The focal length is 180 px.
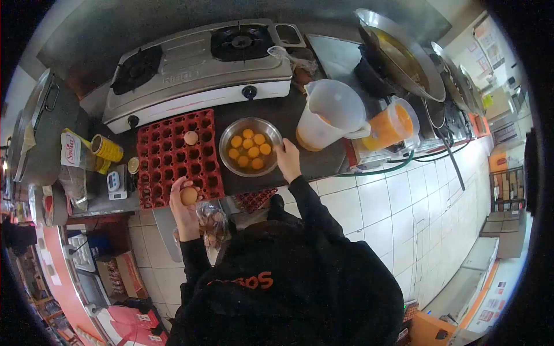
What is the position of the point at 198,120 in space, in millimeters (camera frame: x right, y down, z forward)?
(-212, -160, 507)

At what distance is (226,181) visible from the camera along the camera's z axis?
4.364 ft

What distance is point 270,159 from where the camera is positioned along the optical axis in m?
0.53

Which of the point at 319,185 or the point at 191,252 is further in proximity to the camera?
the point at 319,185

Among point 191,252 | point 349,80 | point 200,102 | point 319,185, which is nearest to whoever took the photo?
point 191,252

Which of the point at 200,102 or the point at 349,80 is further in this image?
the point at 349,80

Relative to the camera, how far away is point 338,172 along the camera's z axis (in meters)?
0.58

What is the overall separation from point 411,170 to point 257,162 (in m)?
2.01

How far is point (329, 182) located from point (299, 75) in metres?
1.04

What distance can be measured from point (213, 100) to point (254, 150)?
202mm

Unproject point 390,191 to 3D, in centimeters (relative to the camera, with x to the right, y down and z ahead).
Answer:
(126.8, 19.7, 148.7)

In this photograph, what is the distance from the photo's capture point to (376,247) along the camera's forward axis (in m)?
1.37

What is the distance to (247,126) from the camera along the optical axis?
52.4 centimetres

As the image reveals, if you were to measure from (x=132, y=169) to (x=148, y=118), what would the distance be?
0.19 meters

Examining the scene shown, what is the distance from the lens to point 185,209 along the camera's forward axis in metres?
0.37

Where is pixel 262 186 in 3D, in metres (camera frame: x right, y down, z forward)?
(-0.034, 0.111, 1.363)

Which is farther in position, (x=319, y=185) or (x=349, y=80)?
(x=319, y=185)

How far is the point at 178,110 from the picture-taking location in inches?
18.89

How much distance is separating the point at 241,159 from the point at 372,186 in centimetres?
146.0

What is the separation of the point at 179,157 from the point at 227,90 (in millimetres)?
252

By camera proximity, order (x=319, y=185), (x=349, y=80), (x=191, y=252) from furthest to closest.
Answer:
(x=319, y=185) → (x=349, y=80) → (x=191, y=252)

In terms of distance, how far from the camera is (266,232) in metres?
0.46

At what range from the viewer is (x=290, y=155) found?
462 millimetres
